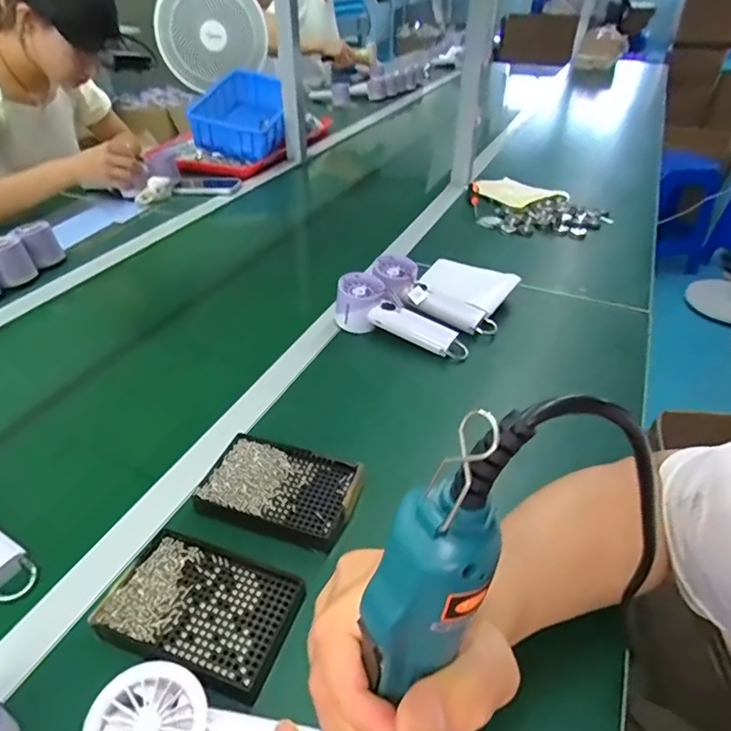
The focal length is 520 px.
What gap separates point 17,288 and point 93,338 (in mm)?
551

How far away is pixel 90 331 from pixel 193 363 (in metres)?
0.355

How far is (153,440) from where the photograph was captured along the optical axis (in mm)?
1552

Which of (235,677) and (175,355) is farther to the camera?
(175,355)

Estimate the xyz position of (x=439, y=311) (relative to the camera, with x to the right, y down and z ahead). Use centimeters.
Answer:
(10.6, -7.7, 74.5)

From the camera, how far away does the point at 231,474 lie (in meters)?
0.507

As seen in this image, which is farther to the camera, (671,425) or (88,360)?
(88,360)

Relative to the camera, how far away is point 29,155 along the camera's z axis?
1.187 metres

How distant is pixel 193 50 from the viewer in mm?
1769

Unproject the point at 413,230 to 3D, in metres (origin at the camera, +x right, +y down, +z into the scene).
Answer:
(0.145, -0.404, 1.555)

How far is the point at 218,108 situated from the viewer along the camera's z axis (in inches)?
56.39

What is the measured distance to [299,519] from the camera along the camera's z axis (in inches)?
18.44

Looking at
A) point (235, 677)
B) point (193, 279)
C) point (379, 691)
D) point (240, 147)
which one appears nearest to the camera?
point (379, 691)

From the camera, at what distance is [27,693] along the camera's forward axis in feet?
1.199

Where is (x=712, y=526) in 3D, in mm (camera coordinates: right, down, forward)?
(220, 102, 331)

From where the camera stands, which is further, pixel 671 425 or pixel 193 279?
pixel 193 279

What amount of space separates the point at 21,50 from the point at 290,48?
567mm

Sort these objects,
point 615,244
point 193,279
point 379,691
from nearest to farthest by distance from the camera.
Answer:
point 379,691
point 615,244
point 193,279

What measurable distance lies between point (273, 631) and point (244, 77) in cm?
153.3

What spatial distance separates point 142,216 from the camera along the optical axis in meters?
1.134

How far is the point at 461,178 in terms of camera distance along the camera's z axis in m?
1.226

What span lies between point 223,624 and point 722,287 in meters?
2.662

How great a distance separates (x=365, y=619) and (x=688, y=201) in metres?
2.400
